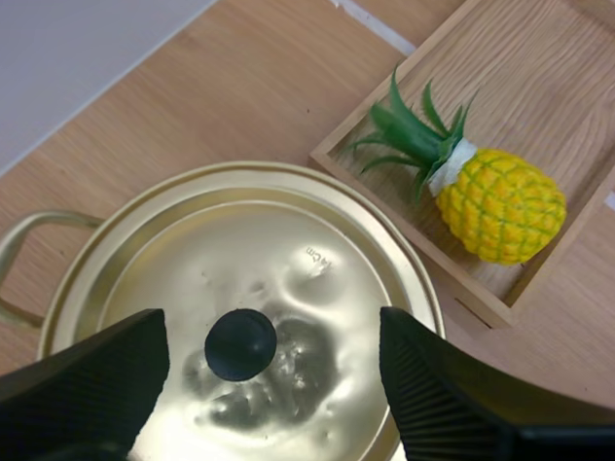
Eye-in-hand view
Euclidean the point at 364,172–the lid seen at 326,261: 9.9 centimetres
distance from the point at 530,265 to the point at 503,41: 17.6 centimetres
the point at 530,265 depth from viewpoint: 24.2 centimetres
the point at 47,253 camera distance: 24.1 centimetres
